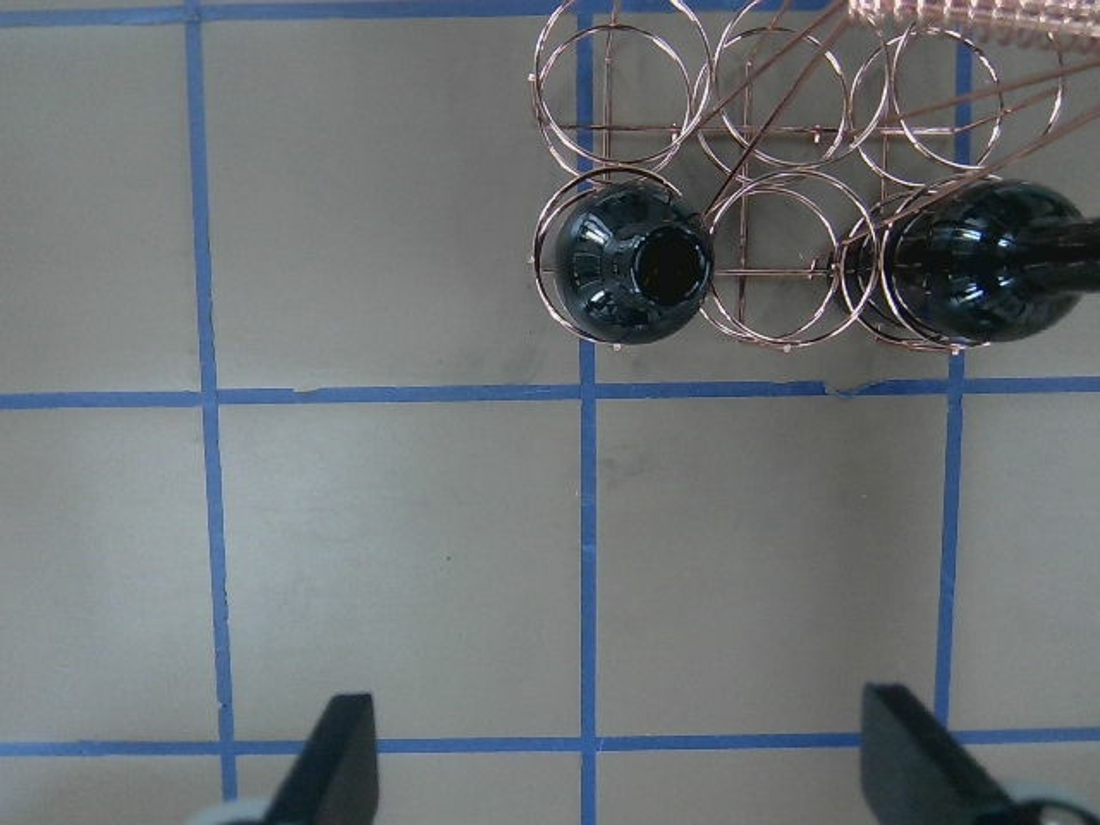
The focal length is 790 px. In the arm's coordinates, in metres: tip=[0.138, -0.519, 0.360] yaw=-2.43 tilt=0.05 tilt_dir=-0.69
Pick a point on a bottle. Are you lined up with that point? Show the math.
Bottle: pixel (631, 253)
Where the gripper would land: (579, 478)
Error right in the picture ~ 0.014 m
Error up in the picture ~ 0.105 m
Picture right, in the arm's axes = (cos(yaw), sin(yaw)) = (cos(-2.43), sin(-2.43)) = (-0.757, -0.653)
Picture up, in the arm's axes = (-sin(yaw), cos(yaw)) = (0.653, -0.757)
Move = error right * picture right + error up * picture up = 0.014 * (-0.757, -0.653) + 0.105 * (0.653, -0.757) = (0.058, -0.089) m
Target = tip + move = (0.138, -0.519) + (0.058, -0.089) = (0.196, -0.608) m
Length of the move = sqrt(0.058**2 + (-0.089)**2) = 0.106 m
Lined up (within 0.02 m)? 0.106 >= 0.02, so no
